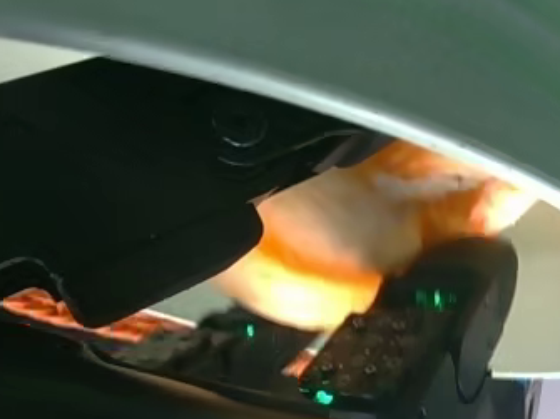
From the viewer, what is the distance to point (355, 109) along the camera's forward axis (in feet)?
0.201

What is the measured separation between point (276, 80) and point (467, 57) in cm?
2.5

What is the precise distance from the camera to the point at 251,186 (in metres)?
0.082

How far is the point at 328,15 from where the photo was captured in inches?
2.76

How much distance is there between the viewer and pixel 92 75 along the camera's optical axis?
0.083 metres

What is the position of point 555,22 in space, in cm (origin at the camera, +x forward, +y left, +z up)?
(8.5, -3.7, 2.5)

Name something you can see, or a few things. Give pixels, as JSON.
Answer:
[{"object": "cake", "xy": [343, 229]}]

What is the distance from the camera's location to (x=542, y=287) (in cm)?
18.5

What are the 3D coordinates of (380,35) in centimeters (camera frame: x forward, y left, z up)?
(7.1, -1.1, 1.9)

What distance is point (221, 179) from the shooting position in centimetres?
8.1

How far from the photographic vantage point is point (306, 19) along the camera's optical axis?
69 mm

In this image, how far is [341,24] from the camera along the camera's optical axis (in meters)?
0.070
